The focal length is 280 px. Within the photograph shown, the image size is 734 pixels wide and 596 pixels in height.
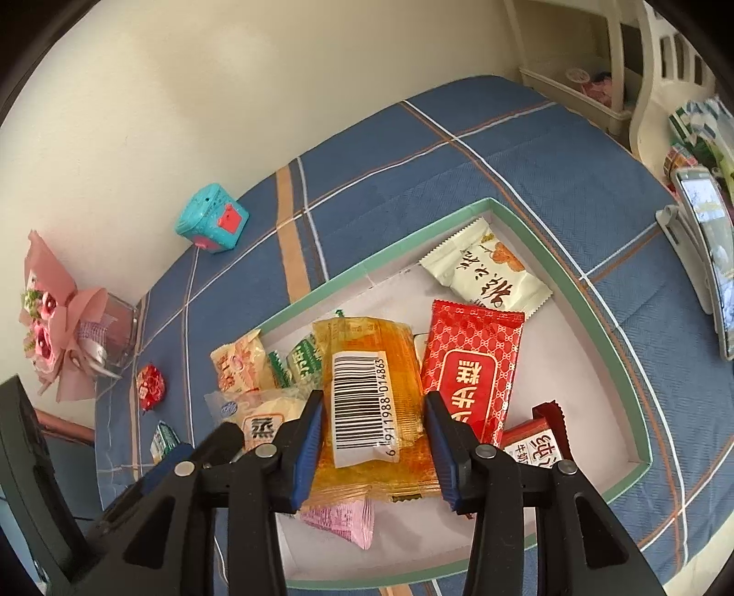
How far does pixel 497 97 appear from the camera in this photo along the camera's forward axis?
0.285m

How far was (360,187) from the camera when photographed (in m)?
0.298

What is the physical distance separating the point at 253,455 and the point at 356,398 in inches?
1.80

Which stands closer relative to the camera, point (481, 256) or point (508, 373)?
point (508, 373)

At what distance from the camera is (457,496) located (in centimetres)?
6.3

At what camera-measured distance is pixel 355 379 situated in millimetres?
110

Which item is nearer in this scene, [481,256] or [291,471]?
[291,471]

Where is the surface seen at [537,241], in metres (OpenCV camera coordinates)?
(0.118, -0.058, 0.170)

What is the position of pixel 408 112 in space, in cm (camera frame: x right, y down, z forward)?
(5.4, -31.9, 33.6)

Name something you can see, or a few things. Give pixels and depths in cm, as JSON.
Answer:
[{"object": "white barcode label", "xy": [367, 407], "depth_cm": 10.3}, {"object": "red patterned packet", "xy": [467, 366], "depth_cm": 15.4}]

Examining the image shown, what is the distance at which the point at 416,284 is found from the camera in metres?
0.228

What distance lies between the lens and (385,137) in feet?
1.069

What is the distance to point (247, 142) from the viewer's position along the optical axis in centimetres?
35.0

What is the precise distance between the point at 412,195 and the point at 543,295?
0.163 m

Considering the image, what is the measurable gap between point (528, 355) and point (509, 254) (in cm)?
7.4

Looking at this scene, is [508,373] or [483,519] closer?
[483,519]

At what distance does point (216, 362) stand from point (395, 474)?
212 millimetres

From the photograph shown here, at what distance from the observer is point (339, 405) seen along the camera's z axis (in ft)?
0.338
